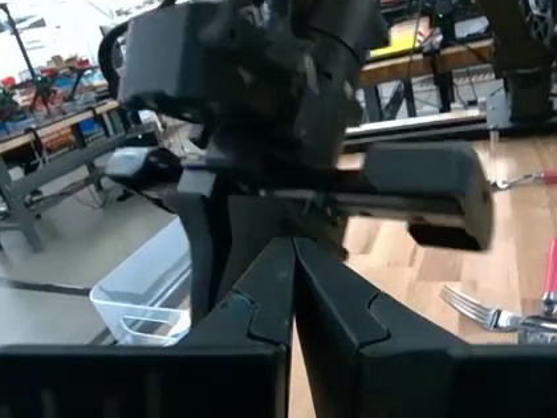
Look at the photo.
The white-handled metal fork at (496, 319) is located 0.292 m from the end effector's fingertips.
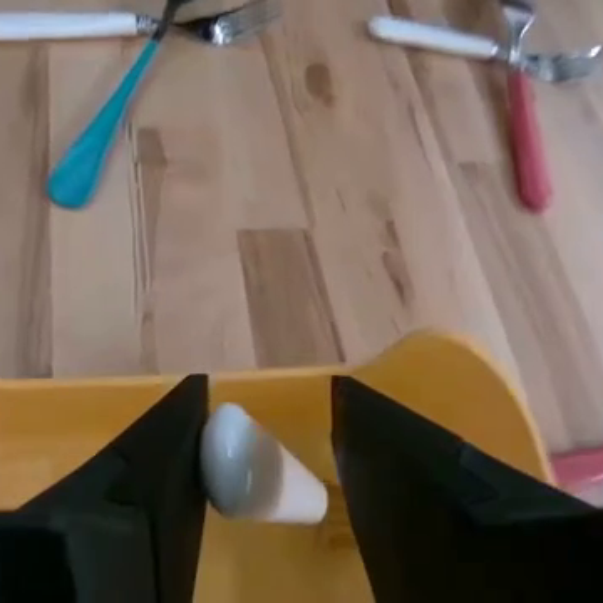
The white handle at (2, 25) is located 0.281 m from the end effector's fingertips.
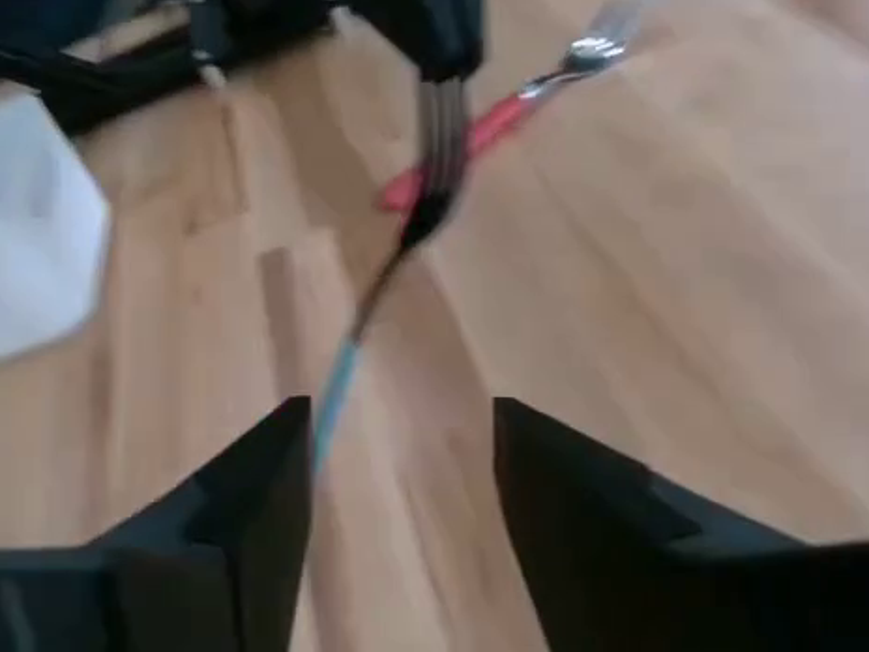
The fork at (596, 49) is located 0.318 m from the end effector's fingertips.
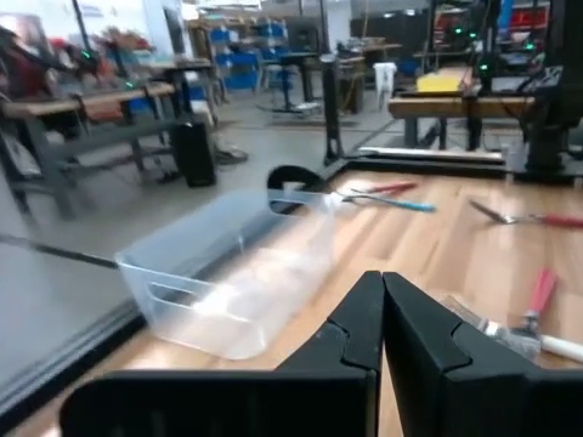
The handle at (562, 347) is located 0.272 m from the end effector's fingertips.
